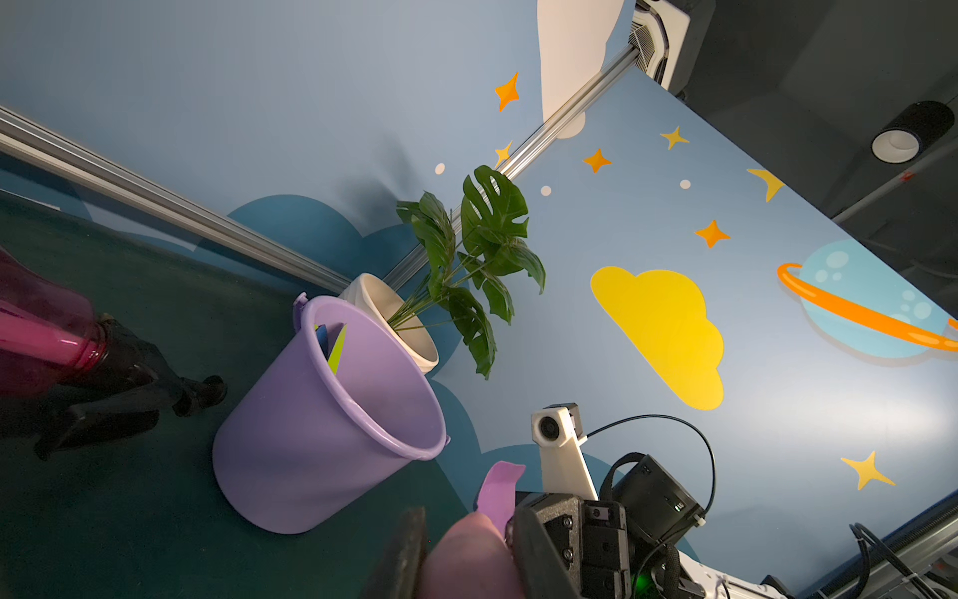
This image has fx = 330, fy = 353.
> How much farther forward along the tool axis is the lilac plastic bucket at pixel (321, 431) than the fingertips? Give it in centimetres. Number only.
15.6
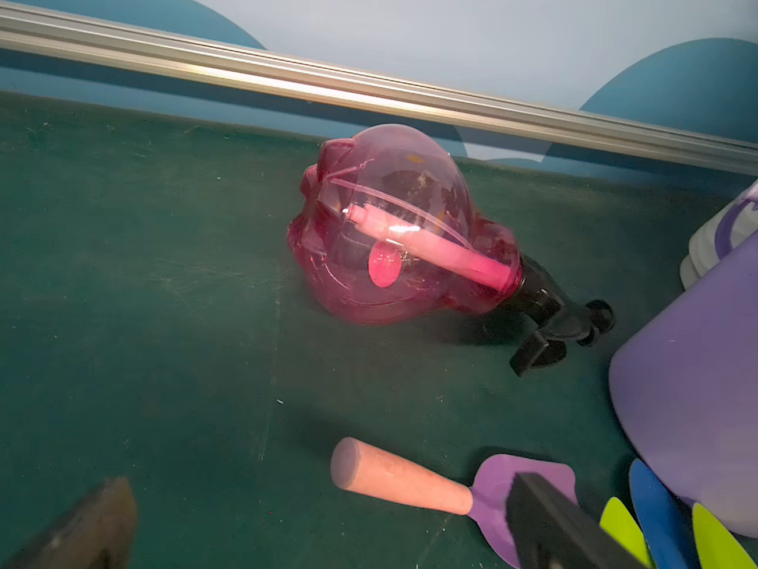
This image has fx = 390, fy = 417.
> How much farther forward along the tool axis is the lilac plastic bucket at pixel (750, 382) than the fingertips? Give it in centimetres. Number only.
11.8
